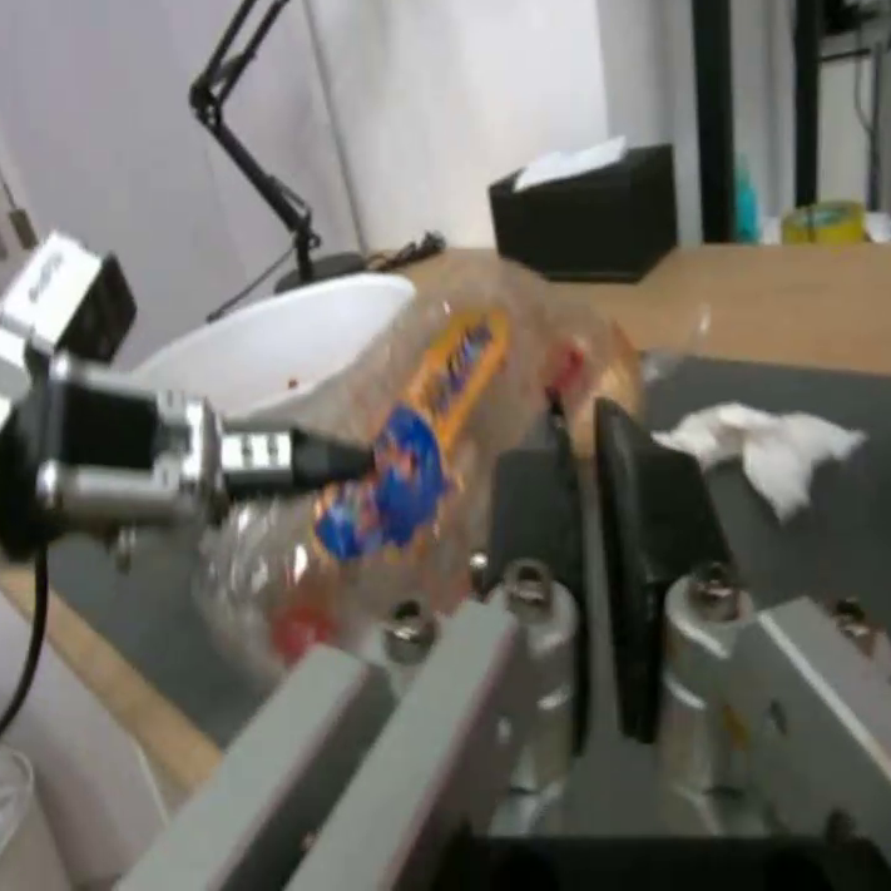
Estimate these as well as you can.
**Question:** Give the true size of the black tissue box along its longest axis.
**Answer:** 22.9 cm or so.

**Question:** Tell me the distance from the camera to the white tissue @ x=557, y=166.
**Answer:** Close to 74.8 cm.

